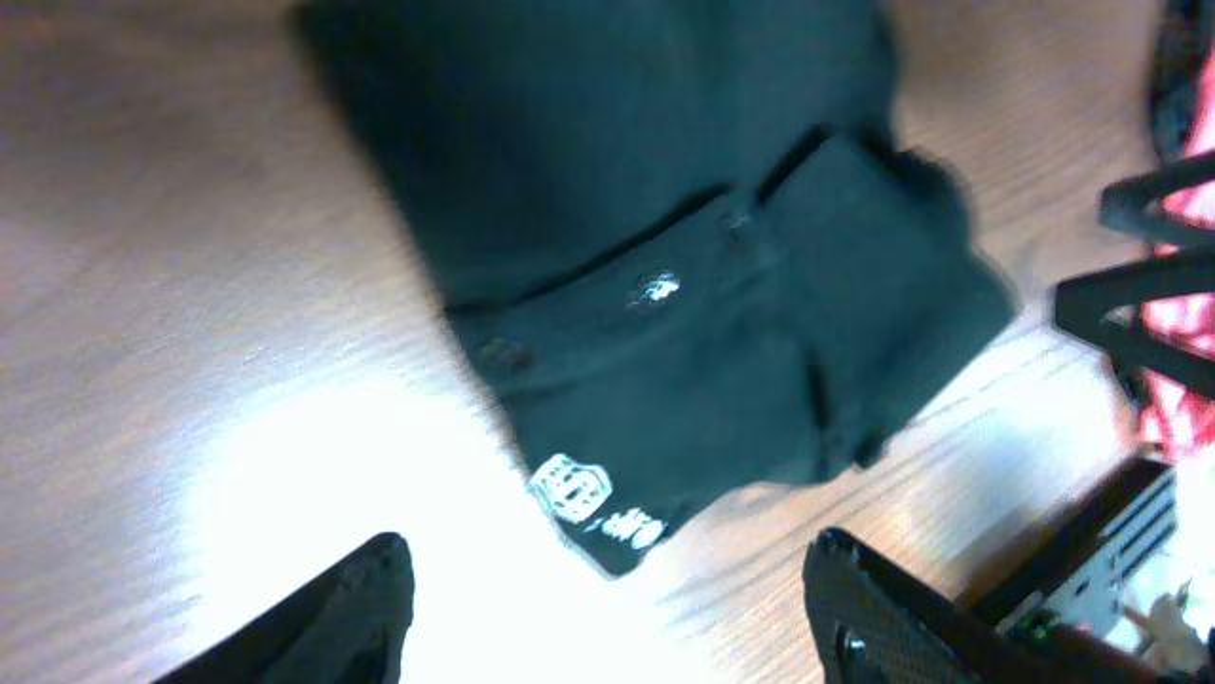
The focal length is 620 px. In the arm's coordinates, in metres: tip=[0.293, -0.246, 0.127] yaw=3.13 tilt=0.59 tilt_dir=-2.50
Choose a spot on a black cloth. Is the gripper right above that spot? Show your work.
Black cloth: at (724, 297)
Spot straight below the gripper: (424, 400)
Error right in the image ≈ 0.087 m
Error up in the image ≈ 0.036 m
Image right, in the arm's axes = (cos(yaw), sin(yaw)) = (cos(3.13), sin(3.13)) = (-1.000, 0.012)
Image up, in the arm's axes = (-sin(yaw), cos(yaw)) = (-0.012, -1.000)
Move = error right * image right + error up * image up = 0.087 * (-1.000, 0.012) + 0.036 * (-0.012, -1.000) = (-0.087, -0.035) m
Goal = tip + move = (0.293, -0.246) + (-0.087, -0.035) = (0.206, -0.281) m
Length of the move = sqrt((-0.087)^2 + (-0.035)^2) = 0.094 m
Lined up (within 0.02 m)? 0.094 >= 0.02, so no
